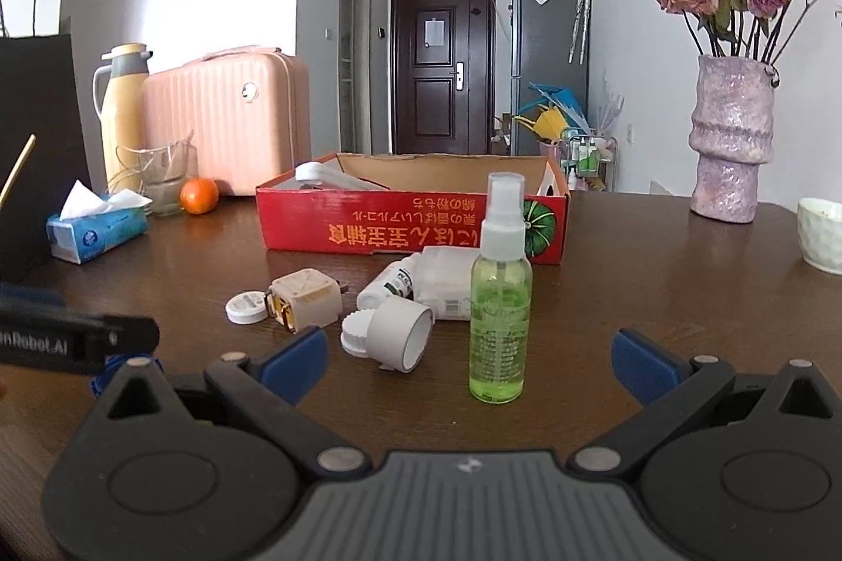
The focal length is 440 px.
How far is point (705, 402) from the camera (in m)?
0.068
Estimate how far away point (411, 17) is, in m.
4.442
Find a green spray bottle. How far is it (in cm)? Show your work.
Position in the image: (500, 276)
Endpoints: (470, 287), (531, 288)
Apparent size = sqrt((531 - 470)^2 + (288 - 287)^2) = 61 px
True size ≈ 3.1 cm
Distance = focal length * true size / apparent size = 440 * 3.1 / 61 = 22.4 cm
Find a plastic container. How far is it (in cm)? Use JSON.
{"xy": [396, 279], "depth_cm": 33.1}
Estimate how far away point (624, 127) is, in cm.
194.6
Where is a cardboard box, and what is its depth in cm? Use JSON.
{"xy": [435, 197], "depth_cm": 40.6}
